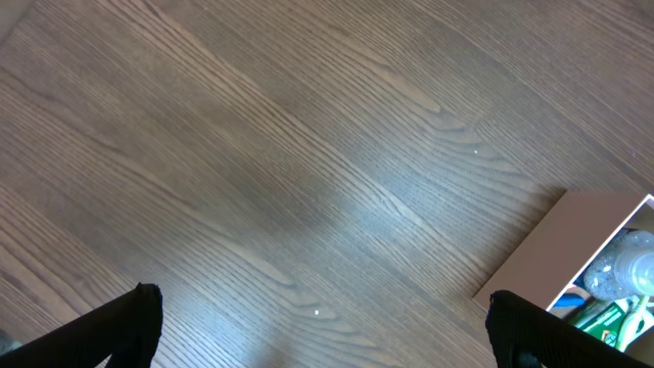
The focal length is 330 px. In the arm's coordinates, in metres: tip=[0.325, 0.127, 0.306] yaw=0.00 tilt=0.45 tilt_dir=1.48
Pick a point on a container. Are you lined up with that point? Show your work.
Container: at (567, 240)
Spot straight below the gripper: (315, 210)
Error right in the image ≈ 0.271 m
Error up in the image ≈ -0.024 m
Image right, in the arm's axes = (cos(yaw), sin(yaw)) = (cos(0.00), sin(0.00)) = (1.000, 0.000)
Image up, in the arm's axes = (-sin(yaw), cos(yaw)) = (0.000, 1.000)
Move = error right × image right + error up × image up = 0.271 × (1.000, 0.000) + (-0.024) × (0.000, 1.000) = (0.271, -0.024) m
Goal = tip + move = (0.325, 0.127) + (0.271, -0.024) = (0.596, 0.103) m
Distance to move = √(0.271² + (-0.024)²) = 0.272 m
Lined up (within 0.02 m)? 0.272 ≥ 0.02, so no
